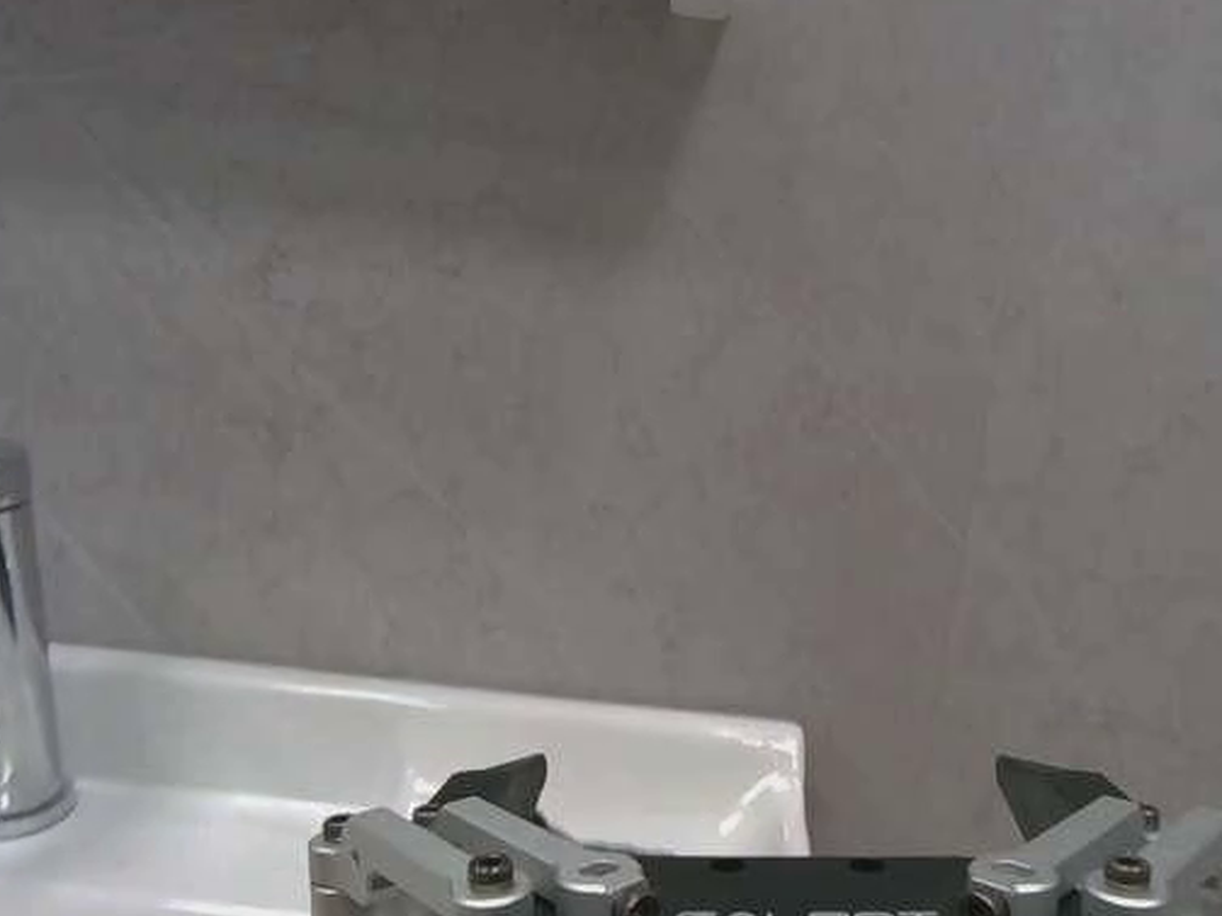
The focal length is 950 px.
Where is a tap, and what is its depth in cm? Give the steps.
Position in the image: (18, 790)
Edges: (18, 445), (18, 834)
Span in pixels = 834 − 445 = 389 px
Actual span ≈ 19.3 cm
Distance = focal length × actual span ÷ span in pixels = 950 × 19.3 ÷ 389 = 47.1 cm
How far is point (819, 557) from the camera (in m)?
0.54
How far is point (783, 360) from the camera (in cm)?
50.9
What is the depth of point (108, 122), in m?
0.47
